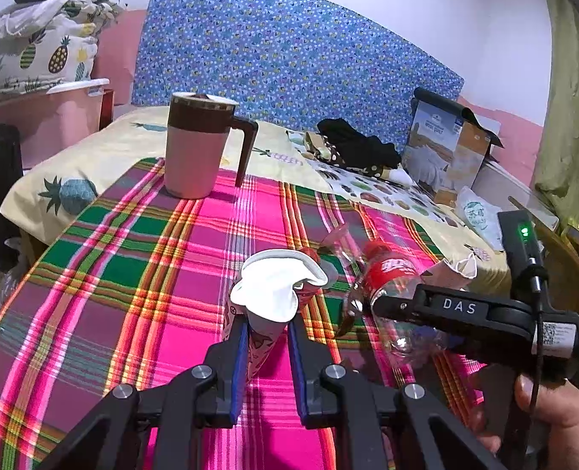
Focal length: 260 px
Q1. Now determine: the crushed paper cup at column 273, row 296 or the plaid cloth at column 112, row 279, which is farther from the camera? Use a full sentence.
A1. In this photo, of the crushed paper cup at column 273, row 296 and the plaid cloth at column 112, row 279, the more distant one is the plaid cloth.

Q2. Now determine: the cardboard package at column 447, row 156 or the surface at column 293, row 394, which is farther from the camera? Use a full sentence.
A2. In this photo, of the cardboard package at column 447, row 156 and the surface at column 293, row 394, the more distant one is the cardboard package at column 447, row 156.

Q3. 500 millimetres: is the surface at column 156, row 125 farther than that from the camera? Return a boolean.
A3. true

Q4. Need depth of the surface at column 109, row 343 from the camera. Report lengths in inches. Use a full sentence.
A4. Along the camera's viewing axis, the surface at column 109, row 343 is 5.4 inches out.

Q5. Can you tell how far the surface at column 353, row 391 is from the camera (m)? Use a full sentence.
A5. The distance between the lens and the surface at column 353, row 391 is 0.065 metres.

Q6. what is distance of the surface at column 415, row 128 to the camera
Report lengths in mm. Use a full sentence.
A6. Along the camera's viewing axis, the surface at column 415, row 128 is 1353 millimetres out.

